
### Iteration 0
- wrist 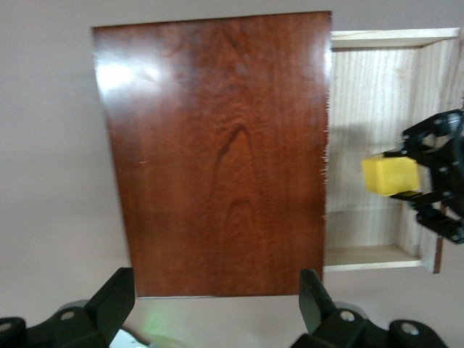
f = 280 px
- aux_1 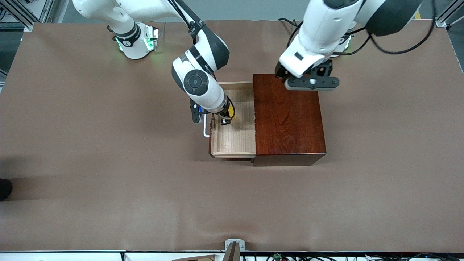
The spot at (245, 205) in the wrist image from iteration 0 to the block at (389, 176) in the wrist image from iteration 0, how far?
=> Around 20 centimeters

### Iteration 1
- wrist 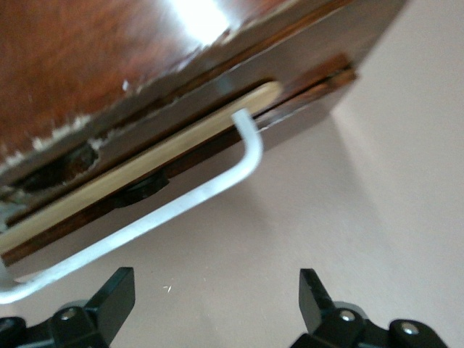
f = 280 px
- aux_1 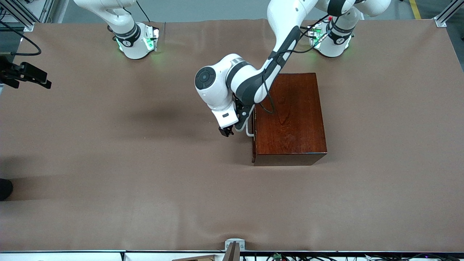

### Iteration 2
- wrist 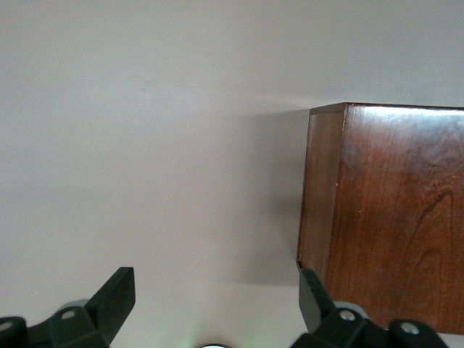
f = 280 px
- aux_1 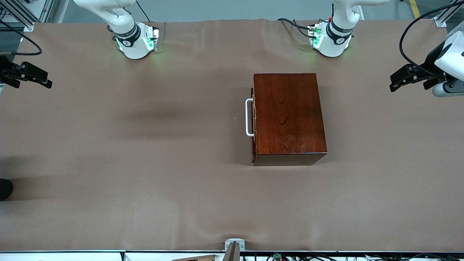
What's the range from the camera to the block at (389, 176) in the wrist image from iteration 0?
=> Around 37 centimeters
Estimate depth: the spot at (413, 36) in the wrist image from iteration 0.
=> Around 33 centimeters
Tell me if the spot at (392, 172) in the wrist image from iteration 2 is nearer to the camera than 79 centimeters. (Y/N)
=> Y
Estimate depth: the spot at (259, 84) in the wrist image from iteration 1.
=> Around 13 centimeters
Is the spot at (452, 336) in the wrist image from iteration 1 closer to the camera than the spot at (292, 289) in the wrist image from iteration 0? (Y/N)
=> Y
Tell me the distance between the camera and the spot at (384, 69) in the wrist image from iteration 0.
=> Around 39 centimeters
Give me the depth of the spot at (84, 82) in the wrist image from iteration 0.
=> Around 52 centimeters
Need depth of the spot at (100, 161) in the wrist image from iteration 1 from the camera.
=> Around 12 centimeters
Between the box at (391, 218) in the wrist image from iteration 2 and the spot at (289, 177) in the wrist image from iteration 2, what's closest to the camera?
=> The box at (391, 218) in the wrist image from iteration 2
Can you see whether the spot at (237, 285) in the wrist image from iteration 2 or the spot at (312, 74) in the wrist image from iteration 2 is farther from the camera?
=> The spot at (237, 285) in the wrist image from iteration 2
